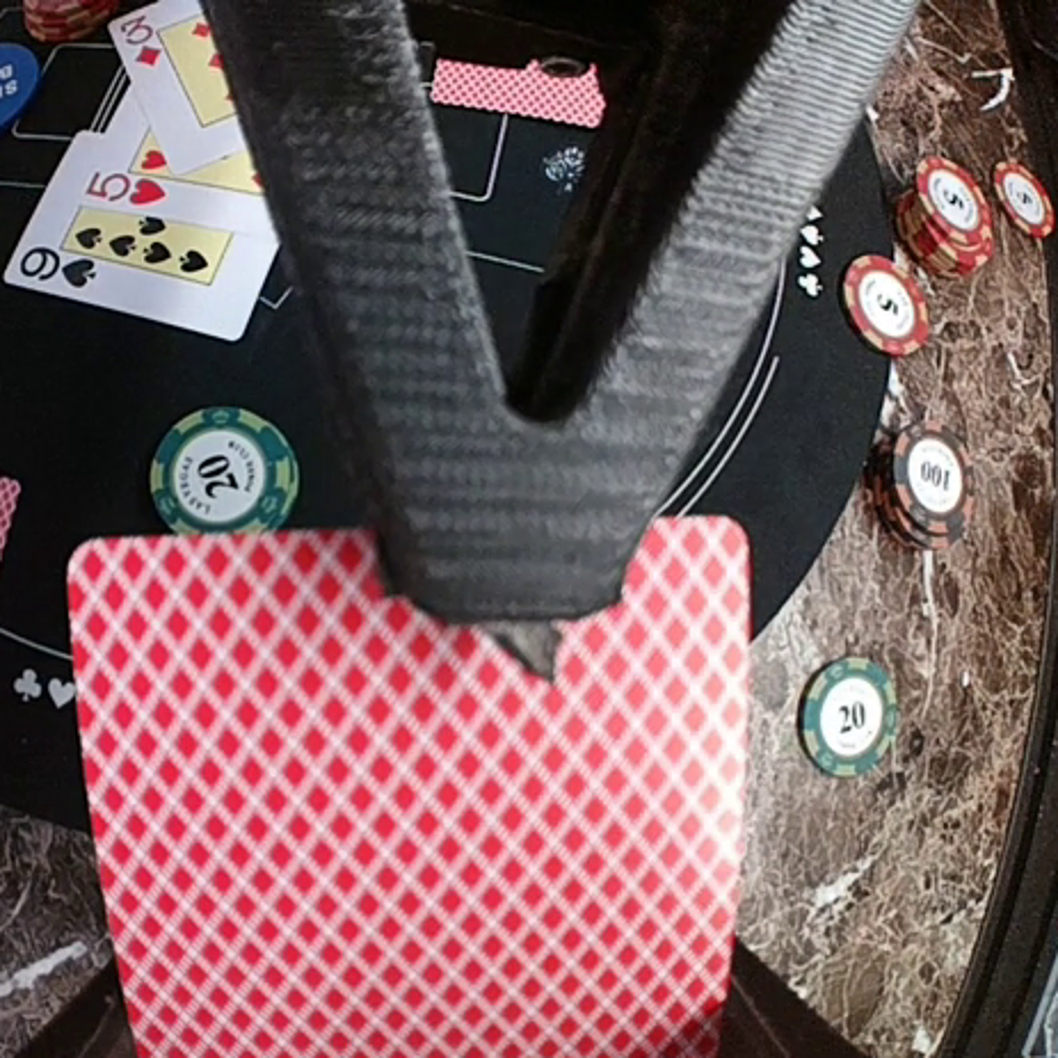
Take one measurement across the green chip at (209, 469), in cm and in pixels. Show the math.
Real span ≈ 4.2 cm
Endpoints: (151, 469), (298, 469)
Apparent span = 298 - 151 = 147 px
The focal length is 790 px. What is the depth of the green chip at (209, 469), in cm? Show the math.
Depth = focal length × real span / apparent span = 790 × 4.2 / 147 = 22.6 cm
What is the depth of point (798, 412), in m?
0.24
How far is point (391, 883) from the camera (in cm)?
6.7
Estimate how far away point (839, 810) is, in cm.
22.7
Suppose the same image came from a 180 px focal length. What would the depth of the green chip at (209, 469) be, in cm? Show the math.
Depth = focal length × real span / apparent span = 180 × 4.2 / 147 = 5.1 cm
